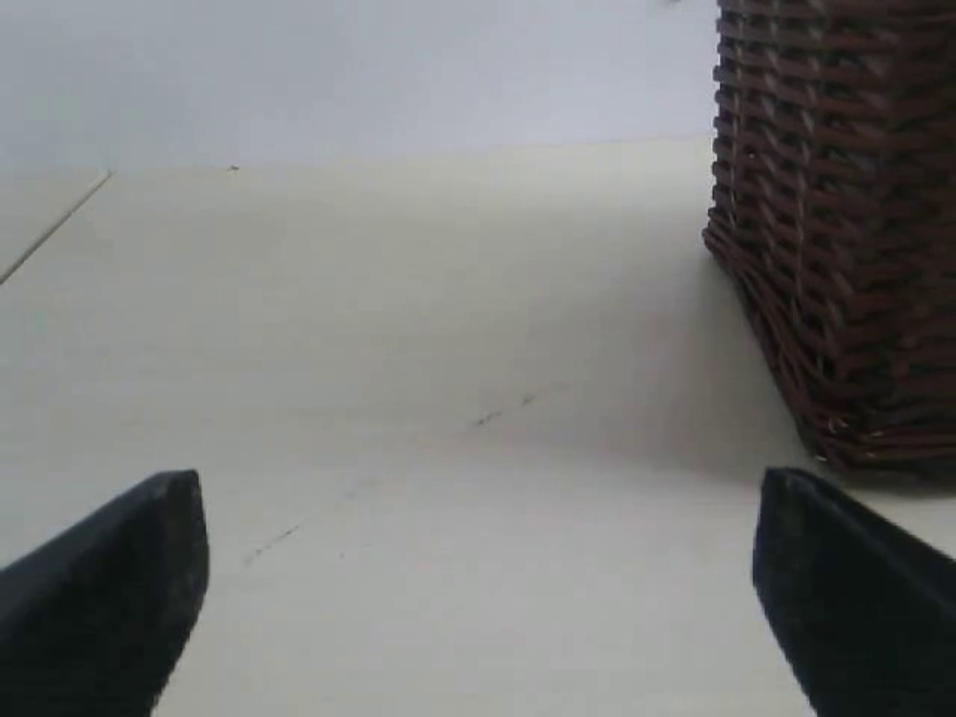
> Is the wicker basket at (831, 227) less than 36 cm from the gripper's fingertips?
Yep
